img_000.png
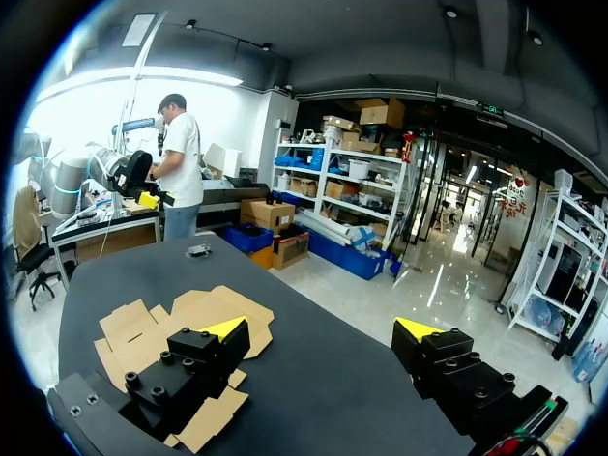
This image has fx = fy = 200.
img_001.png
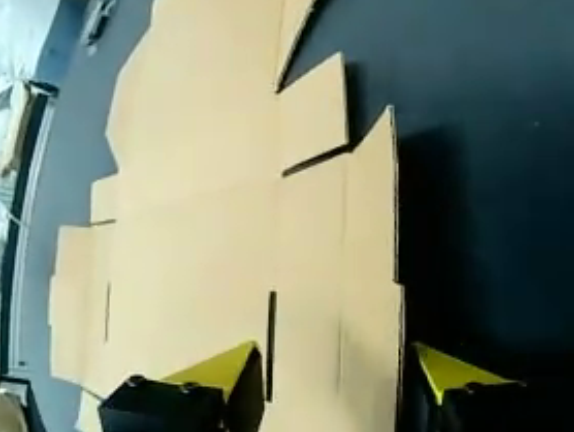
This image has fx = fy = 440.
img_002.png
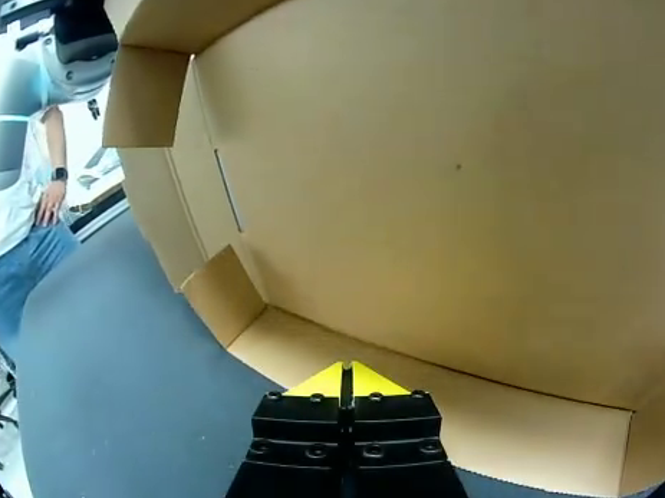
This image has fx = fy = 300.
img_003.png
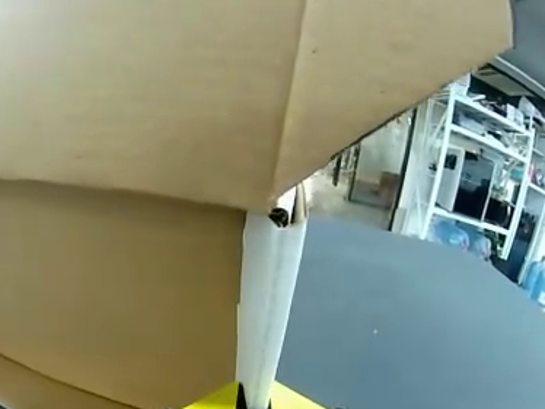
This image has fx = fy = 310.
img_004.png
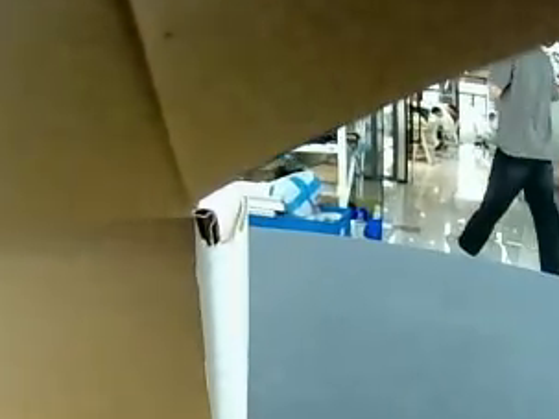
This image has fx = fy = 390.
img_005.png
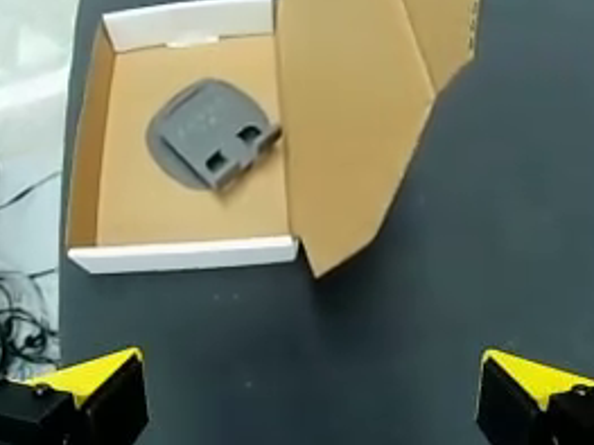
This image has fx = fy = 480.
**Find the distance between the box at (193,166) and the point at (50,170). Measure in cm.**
About 93.0cm

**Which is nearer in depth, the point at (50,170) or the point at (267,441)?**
The point at (267,441)

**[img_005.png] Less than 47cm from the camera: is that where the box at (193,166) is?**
Yes

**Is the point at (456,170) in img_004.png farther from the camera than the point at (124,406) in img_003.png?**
Yes

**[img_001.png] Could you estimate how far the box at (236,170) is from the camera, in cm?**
About 20.7cm

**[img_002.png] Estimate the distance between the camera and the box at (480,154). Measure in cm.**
About 7.2cm

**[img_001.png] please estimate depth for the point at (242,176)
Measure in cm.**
About 20.1cm

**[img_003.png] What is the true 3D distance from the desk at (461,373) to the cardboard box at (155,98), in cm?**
About 29.6cm

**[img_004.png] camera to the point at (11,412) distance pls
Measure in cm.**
About 10.3cm

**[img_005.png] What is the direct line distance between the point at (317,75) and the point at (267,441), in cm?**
About 22.4cm

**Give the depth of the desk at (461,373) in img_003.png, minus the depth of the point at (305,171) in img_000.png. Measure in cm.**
-292.8cm

